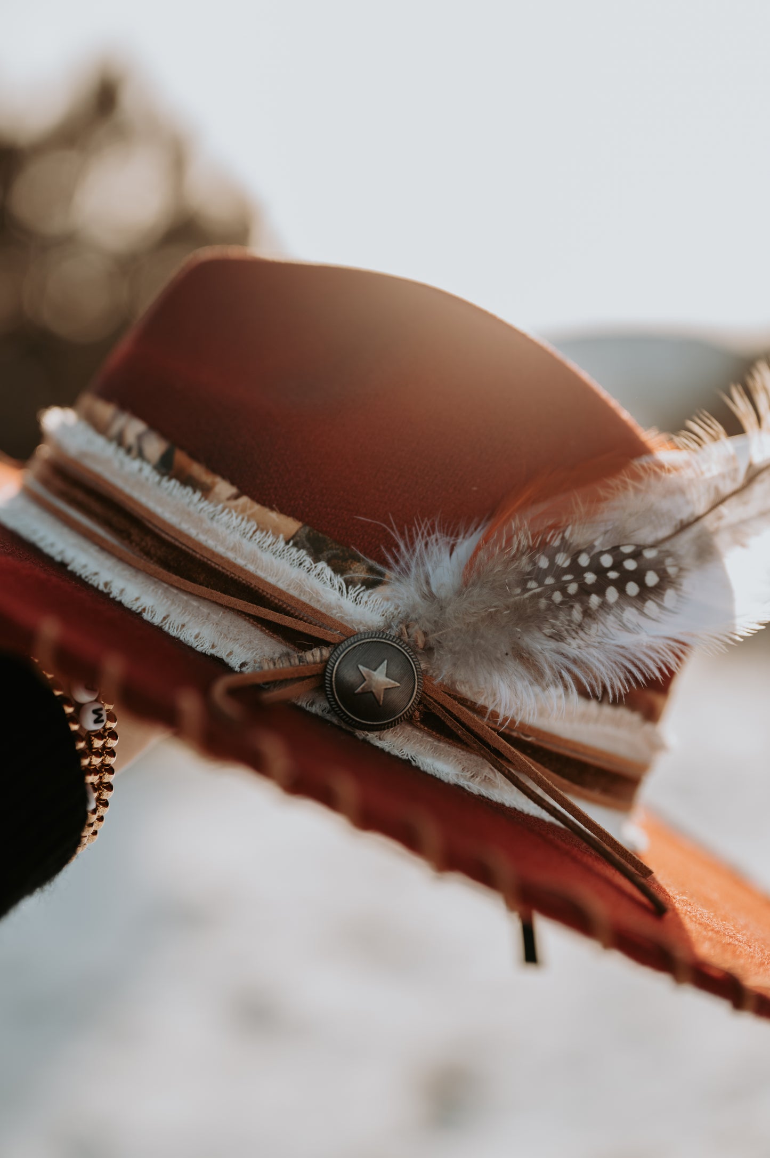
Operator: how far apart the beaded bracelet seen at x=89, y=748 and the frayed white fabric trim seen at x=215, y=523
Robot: 8.1 centimeters
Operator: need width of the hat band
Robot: 4.1 centimeters
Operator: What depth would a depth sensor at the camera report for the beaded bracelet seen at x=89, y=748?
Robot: 29.5 centimeters
